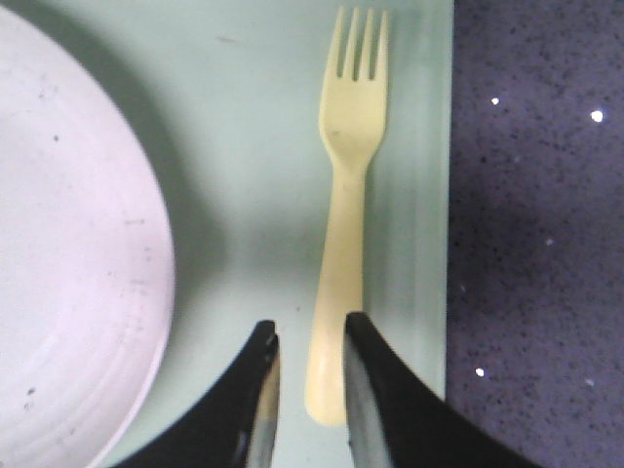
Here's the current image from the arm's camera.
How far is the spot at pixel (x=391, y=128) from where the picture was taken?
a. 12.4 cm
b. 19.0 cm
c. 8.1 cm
b.
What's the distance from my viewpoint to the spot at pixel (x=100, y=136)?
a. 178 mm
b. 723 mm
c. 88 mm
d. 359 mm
a.
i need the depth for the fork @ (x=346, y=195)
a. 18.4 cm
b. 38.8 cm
a.
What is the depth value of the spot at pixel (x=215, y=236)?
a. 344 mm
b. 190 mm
b.
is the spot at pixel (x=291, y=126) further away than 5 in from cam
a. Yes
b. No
a.
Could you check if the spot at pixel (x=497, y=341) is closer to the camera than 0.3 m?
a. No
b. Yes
b.
